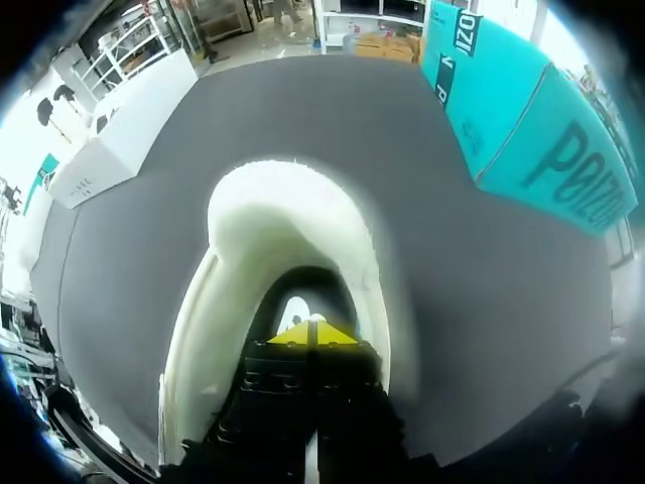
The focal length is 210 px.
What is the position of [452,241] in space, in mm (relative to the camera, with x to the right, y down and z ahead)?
(111, -1, 148)

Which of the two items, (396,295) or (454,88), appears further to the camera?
(454,88)

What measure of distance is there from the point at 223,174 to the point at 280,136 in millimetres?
72

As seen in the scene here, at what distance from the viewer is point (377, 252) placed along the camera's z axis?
0.497ft

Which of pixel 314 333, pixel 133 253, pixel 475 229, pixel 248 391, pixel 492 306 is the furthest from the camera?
pixel 133 253

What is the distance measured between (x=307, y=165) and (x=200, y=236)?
117 mm

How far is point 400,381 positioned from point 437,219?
0.130 m

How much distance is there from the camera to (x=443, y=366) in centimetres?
11.6

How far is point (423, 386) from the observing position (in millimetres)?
113

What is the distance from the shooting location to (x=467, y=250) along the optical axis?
0.144 meters

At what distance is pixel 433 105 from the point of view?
0.210 meters

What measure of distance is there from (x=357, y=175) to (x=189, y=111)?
0.988 ft

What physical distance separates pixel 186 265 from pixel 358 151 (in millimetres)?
188

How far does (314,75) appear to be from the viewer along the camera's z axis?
0.250 meters

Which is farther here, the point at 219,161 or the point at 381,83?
the point at 381,83

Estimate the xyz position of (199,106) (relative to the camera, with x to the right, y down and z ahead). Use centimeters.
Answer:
(-19.1, -22.4, 25.7)

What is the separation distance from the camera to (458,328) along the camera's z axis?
0.409 ft

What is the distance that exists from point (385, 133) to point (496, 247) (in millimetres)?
157

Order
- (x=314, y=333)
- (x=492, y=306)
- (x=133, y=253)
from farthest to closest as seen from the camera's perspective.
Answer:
(x=133, y=253) → (x=492, y=306) → (x=314, y=333)

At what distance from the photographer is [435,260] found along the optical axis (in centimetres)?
14.5

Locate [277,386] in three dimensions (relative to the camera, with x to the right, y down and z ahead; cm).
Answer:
(-1.4, 5.3, 6.5)

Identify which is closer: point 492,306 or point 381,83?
point 492,306

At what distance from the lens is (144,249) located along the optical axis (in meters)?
0.174
